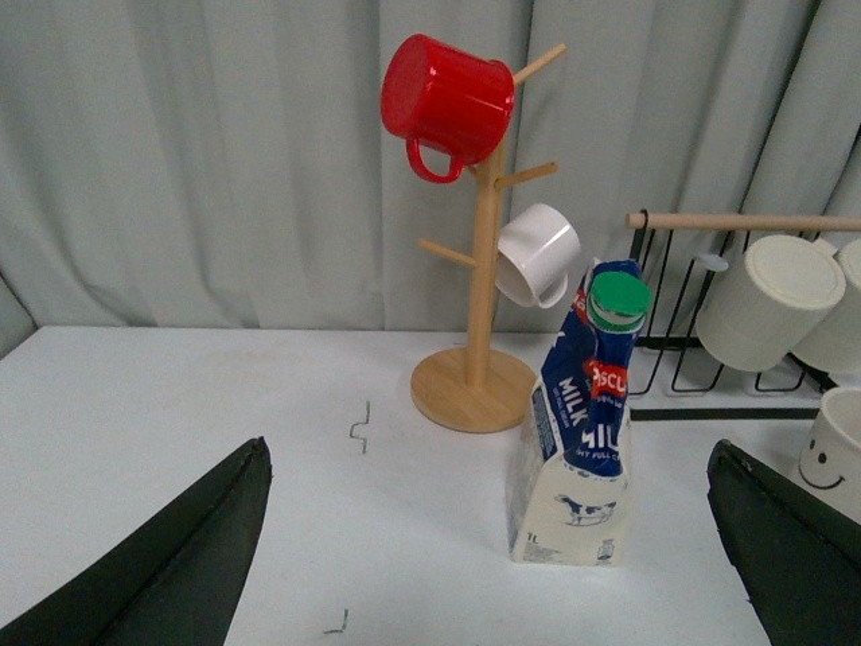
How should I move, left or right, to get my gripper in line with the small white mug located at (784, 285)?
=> right
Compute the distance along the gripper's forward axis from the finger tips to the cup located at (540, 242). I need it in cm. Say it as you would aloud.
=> thirty-five centimetres
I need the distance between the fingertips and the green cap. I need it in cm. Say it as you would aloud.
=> nineteen centimetres
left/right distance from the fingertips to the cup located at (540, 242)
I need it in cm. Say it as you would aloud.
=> right: eight centimetres
